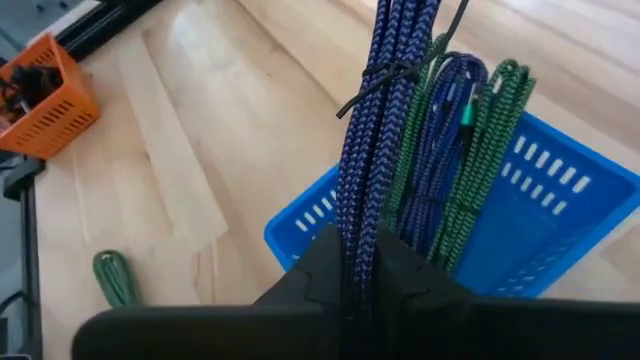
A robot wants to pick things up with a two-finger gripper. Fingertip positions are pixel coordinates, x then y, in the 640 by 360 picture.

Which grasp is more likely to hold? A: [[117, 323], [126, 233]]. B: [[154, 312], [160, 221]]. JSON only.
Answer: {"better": "A", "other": "misses"}

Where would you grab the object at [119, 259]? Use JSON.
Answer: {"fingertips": [[99, 294], [139, 262]]}

